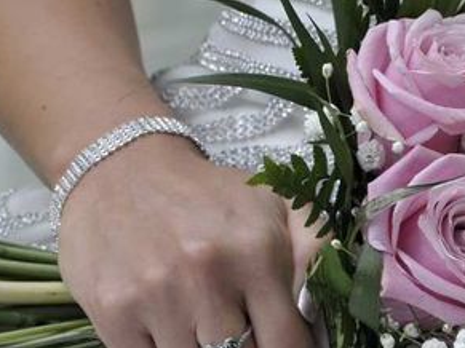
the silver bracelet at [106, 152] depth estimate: 93 centimetres
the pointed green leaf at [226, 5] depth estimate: 86 centimetres
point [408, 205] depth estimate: 77 centimetres
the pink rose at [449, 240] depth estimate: 77 centimetres
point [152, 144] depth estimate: 92 centimetres
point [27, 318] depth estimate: 92 centimetres
